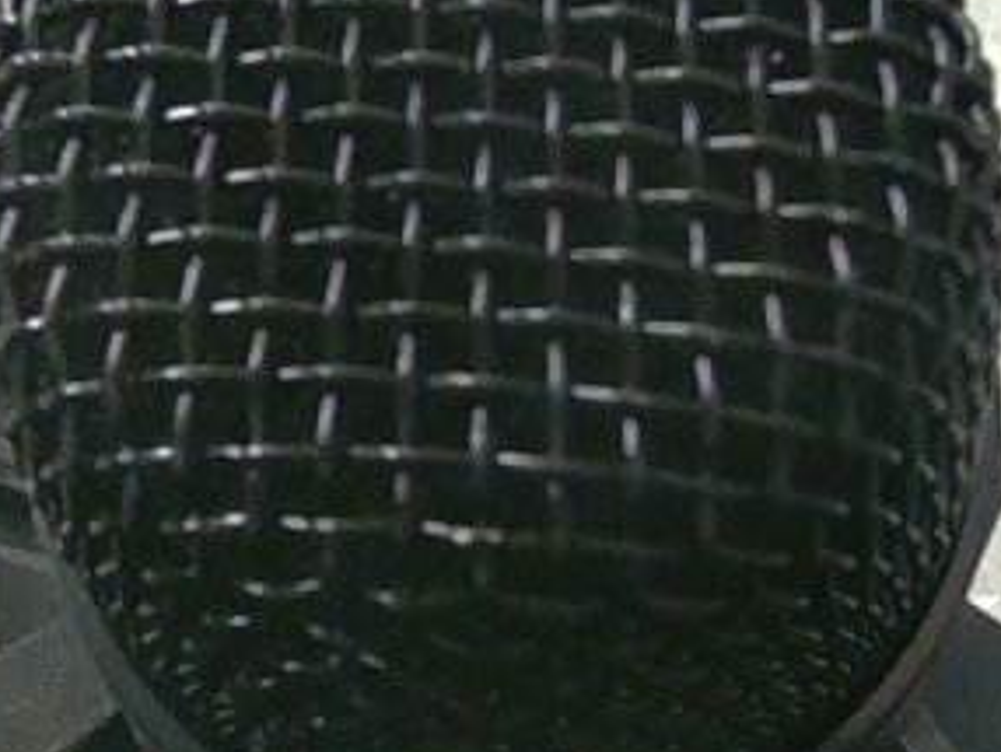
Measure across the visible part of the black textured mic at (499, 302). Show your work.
Real span ≈ 4.8 cm
Opposite edges: (15, 446), (999, 155)
Span in pixels = √((999 − 15)² + (446 − 155)²) = 1026 px
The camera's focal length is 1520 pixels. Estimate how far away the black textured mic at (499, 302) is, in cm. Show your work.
Depth = focal length × real span ÷ span in pixels = 1520 × 4.8 ÷ 1026 = 7.1 cm
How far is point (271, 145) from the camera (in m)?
0.07
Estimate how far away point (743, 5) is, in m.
0.07
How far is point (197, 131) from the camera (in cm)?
6.7
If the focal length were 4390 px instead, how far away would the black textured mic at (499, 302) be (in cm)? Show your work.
Depth = focal length × real span ÷ span in pixels = 4390 × 4.8 ÷ 1026 = 20.5 cm
